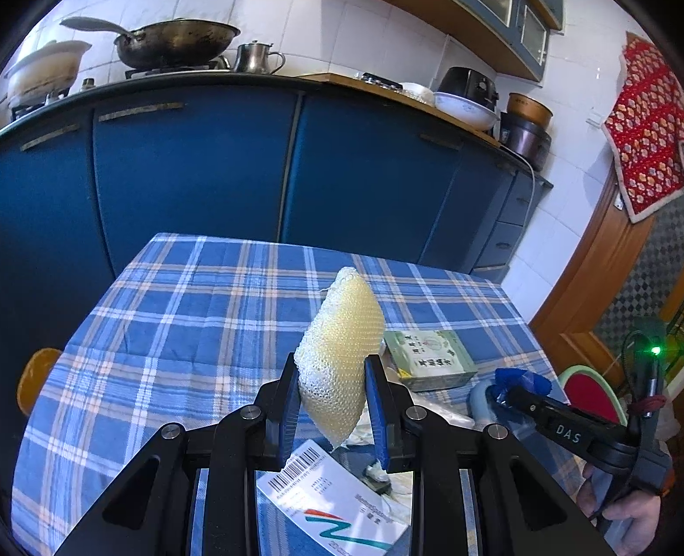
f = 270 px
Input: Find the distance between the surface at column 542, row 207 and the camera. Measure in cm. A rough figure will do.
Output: 105 cm
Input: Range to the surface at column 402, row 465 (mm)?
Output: 61 mm
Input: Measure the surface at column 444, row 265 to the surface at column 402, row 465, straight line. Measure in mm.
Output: 958 mm
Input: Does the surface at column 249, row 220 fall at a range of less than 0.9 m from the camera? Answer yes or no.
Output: yes
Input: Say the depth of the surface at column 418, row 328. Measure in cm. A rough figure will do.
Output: 29 cm
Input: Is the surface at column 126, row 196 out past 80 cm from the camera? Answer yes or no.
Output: no
